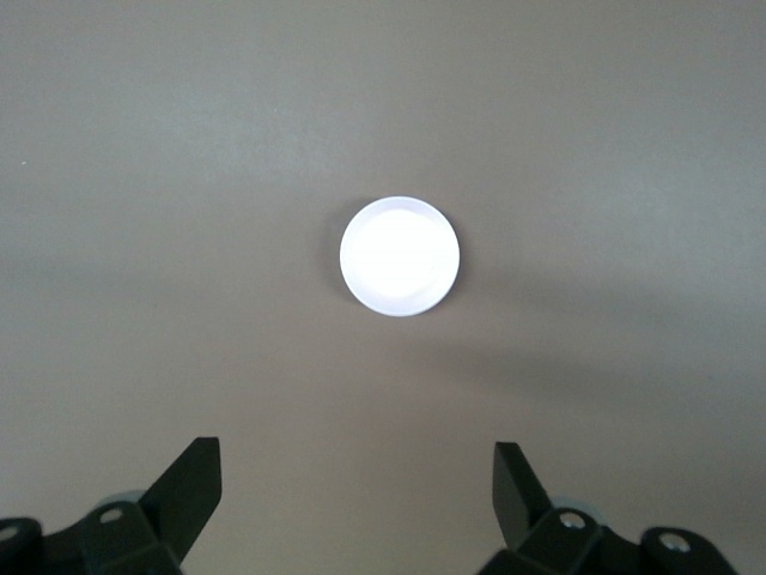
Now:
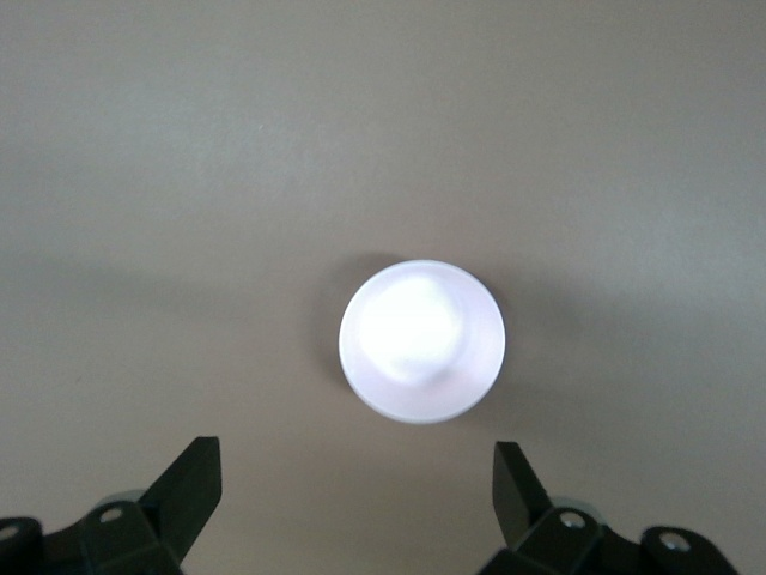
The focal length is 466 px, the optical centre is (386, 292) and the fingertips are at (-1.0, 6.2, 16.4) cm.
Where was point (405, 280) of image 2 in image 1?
[386, 213]
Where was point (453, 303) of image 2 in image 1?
[423, 228]
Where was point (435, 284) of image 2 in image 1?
[408, 215]
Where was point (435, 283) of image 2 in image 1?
[408, 214]
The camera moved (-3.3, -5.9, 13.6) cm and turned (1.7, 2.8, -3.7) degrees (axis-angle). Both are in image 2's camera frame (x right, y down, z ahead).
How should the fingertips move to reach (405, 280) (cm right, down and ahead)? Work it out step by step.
Match in image 1: (386, 213)
Lens distortion: small
With the camera's turn undone = (386, 213) rotated by (-1.7, -2.8, 3.7) degrees = (368, 227)
Disparity in y = 227 - 280 = -53 px
Pixels from centre = 227 - 292 = -65 px
Depth = (focal length × move down - pixels from centre × move ahead) / disparity = (466 × (-5.9) - (-65) × 13.6) / (-53) = (-2749.4 - (-884)) / (-53) = -1865.4 / (-53) = 35.2 cm
Right of the camera = (x - centre x) × depth / focal length = (405 - 386) × 35.2 / 466 = 1.4 cm
Down from the camera = (y - centre y) × depth / focal length = (280 - 292) × 35.2 / 466 = -0.9 cm
From the fingertips = (right, down, depth) - fingertips = (1.4, -0.9, 35.2) - (-1.0, 6.2, 16.4) = (2.4, -7.1, 18.8) cm
Would closing now pinch that exact spot? no
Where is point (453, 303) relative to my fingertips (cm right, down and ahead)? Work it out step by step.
Match in image 1: (423, 228)
Lens distortion: small
With the camera's turn undone = (423, 228) rotated by (-1.7, -2.8, 3.7) degrees = (404, 244)
Disparity in y = 244 - 303 = -59 px
Pixels from centre = 244 - 292 = -48 px
Depth = (focal length × move down - pixels from centre × move ahead) / disparity = (466 × (-5.9) - (-48) × 13.6) / (-59) = (-2749.4 - (-652.8)) / (-59) = -2096.6 / (-59) = 35.5 cm
Right of the camera = (x - centre x) × depth / focal length = (453 - 386) × 35.5 / 466 = 5.1 cm
Down from the camera = (y - centre y) × depth / focal length = (303 - 292) × 35.5 / 466 = 0.8 cm
From the fingertips = (right, down, depth) - fingertips = (5.1, 0.8, 35.5) - (-1.0, 6.2, 16.4) = (6.1, -5.4, 19.1) cm
Would closing now pinch that exact spot? no
